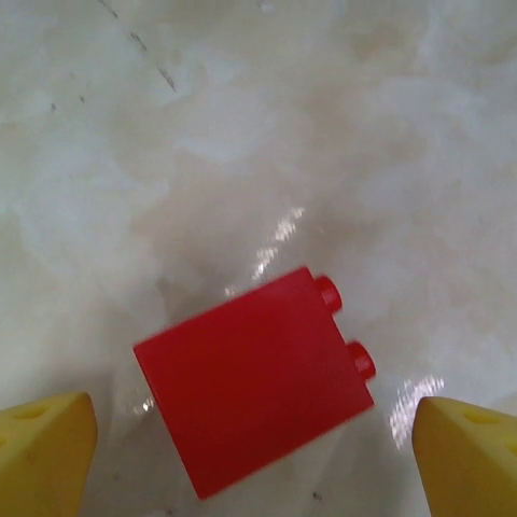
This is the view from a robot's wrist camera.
Before the grasp: does the red lego brick seen at (256, 376) fit within a 0.06 m grip aperture? Answer: Yes
